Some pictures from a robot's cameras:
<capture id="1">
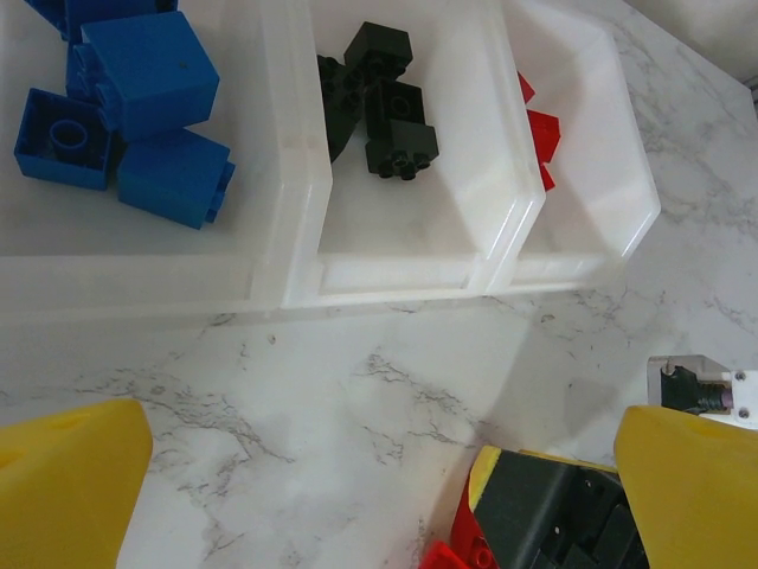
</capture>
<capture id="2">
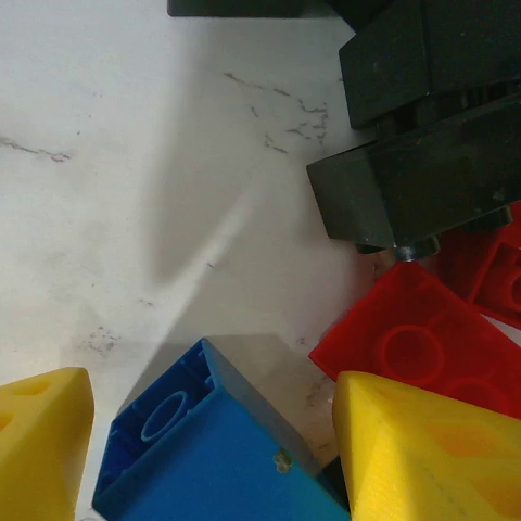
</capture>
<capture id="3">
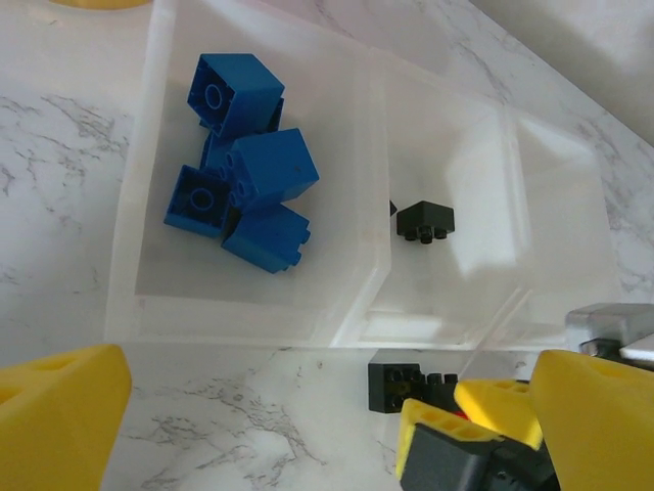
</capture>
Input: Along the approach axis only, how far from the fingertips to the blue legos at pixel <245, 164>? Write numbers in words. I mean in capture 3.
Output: one hundred twenty-eight millimetres
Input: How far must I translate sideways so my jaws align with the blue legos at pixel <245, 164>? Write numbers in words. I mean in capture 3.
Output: left by forty-four millimetres
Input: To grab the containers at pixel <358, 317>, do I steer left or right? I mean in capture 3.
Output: right
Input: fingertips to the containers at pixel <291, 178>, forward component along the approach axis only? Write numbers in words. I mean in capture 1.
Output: one hundred four millimetres
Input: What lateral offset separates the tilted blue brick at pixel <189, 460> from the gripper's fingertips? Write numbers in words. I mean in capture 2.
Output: left by four millimetres
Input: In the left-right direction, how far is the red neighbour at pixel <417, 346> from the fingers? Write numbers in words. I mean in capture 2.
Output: right by forty-six millimetres
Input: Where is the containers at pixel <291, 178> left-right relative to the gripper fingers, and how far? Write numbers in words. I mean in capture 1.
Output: left by thirty-six millimetres
